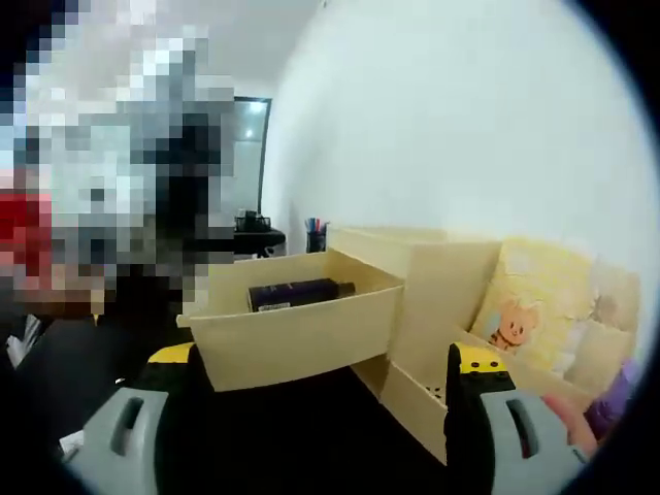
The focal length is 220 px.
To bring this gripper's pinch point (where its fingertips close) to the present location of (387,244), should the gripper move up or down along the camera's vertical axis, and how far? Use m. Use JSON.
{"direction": "up", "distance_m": 0.057}

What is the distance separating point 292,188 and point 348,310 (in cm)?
114.6

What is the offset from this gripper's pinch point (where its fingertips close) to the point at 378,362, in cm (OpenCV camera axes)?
(3.2, 4.3, 3.7)

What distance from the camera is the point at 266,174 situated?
2.129 metres

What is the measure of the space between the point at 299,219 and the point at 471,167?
88.1 centimetres

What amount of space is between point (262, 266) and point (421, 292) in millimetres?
155

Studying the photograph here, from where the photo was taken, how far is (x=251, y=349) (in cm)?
10.3

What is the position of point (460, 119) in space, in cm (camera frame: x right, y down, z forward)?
(21.6, -21.0, 26.2)

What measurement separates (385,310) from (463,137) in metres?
0.307

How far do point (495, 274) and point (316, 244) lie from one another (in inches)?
19.67

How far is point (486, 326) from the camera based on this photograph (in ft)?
0.565

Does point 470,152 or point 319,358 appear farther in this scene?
point 470,152

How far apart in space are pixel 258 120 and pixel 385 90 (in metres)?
2.383

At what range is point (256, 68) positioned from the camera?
169.6 centimetres

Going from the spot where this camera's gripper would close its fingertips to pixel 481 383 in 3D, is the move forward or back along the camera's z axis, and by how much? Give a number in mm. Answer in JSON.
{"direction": "back", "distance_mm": 70}

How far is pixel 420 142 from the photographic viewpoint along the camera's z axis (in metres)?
0.355

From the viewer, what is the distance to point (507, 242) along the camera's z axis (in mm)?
176

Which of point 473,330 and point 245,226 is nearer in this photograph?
point 473,330

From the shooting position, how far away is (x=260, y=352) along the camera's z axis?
0.105 meters

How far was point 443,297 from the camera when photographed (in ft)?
0.523

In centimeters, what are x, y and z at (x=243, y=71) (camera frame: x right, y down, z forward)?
(-95.2, -198.6, 172.1)

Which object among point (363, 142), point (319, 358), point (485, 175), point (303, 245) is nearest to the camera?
point (319, 358)

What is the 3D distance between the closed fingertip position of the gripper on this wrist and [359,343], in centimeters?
1.6

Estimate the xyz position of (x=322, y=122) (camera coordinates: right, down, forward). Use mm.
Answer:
(-25, -510, 783)

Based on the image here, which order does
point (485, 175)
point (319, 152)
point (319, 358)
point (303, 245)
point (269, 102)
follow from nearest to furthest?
point (319, 358) < point (485, 175) < point (319, 152) < point (303, 245) < point (269, 102)

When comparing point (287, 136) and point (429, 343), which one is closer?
point (429, 343)

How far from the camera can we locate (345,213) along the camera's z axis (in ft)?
2.089
